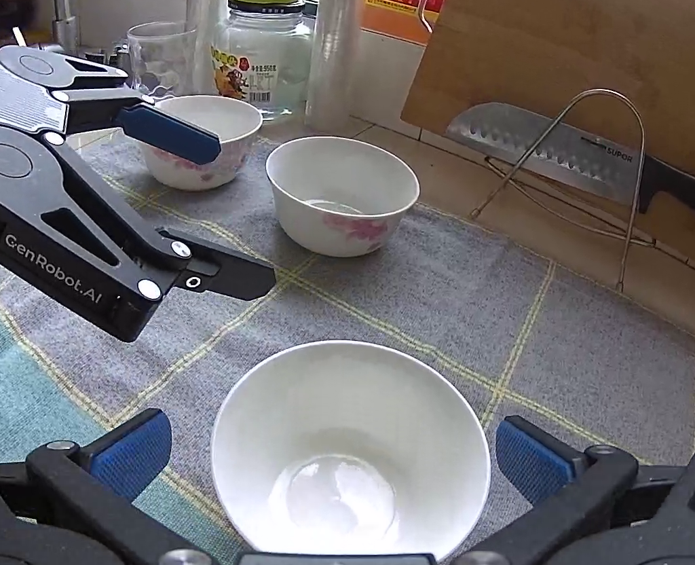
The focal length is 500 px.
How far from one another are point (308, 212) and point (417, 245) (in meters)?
0.105

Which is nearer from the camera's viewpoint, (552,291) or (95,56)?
(552,291)

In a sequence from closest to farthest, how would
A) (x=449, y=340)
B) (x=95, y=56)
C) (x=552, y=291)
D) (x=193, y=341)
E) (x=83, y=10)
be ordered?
1. (x=193, y=341)
2. (x=449, y=340)
3. (x=552, y=291)
4. (x=95, y=56)
5. (x=83, y=10)

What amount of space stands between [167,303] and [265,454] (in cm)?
15.2

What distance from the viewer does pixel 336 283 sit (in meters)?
0.339

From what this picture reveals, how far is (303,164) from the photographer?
1.247 ft

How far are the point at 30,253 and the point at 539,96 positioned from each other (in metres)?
0.392

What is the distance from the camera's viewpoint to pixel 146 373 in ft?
0.851

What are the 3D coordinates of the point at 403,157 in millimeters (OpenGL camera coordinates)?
(58, 129, -508)

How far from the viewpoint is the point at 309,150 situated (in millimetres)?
381

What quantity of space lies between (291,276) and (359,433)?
0.156 meters

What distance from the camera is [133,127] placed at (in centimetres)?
22.6

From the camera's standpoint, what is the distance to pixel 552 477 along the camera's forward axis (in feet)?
0.311

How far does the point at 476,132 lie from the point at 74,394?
361 mm

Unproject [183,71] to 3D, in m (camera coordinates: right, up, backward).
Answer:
(-0.178, 0.232, -0.499)

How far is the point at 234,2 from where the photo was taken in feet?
1.491

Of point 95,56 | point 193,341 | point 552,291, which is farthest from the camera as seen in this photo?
point 95,56

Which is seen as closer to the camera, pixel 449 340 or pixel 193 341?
pixel 193 341

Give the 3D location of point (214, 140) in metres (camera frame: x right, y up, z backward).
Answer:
(-0.070, 0.075, -0.251)

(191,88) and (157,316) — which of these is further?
(191,88)

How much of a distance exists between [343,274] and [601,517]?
11.18 inches

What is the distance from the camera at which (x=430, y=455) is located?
187 millimetres

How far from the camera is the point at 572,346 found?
32.4 cm
